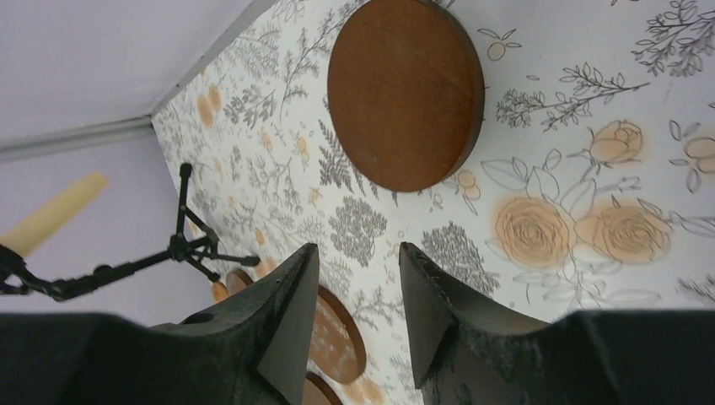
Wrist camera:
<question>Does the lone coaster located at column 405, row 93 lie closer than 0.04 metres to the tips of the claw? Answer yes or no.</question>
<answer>No</answer>
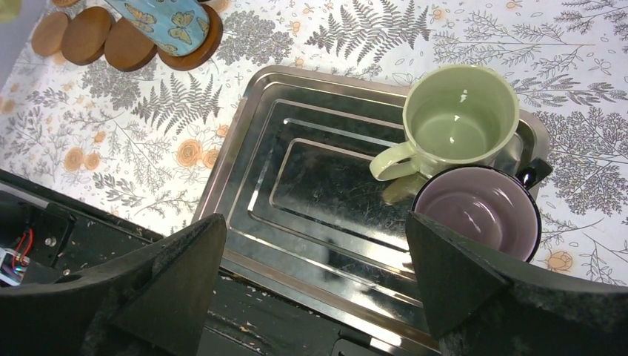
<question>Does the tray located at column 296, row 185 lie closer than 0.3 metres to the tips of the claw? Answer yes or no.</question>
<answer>Yes</answer>
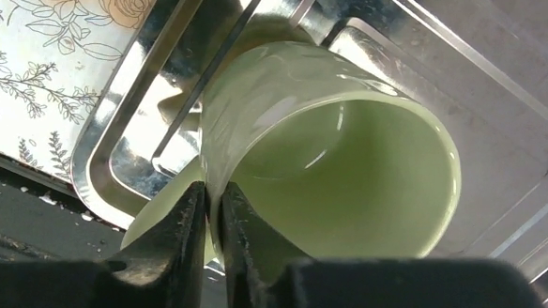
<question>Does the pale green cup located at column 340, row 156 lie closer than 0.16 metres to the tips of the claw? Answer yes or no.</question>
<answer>Yes</answer>
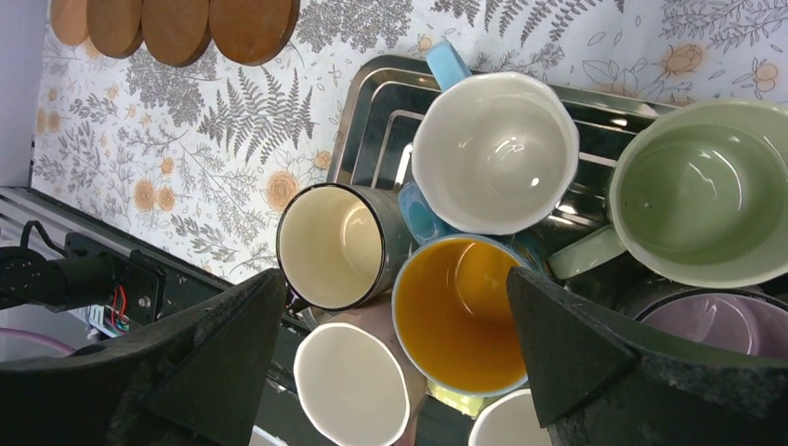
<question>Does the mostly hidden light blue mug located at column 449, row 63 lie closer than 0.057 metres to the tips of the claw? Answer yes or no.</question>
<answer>No</answer>
